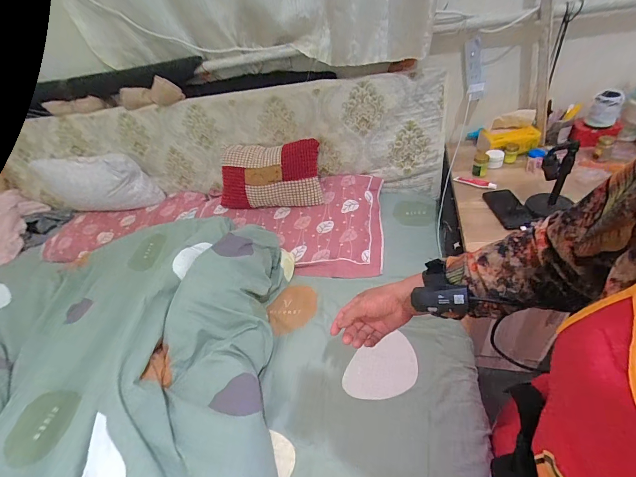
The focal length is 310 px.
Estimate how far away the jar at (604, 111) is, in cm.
98.0
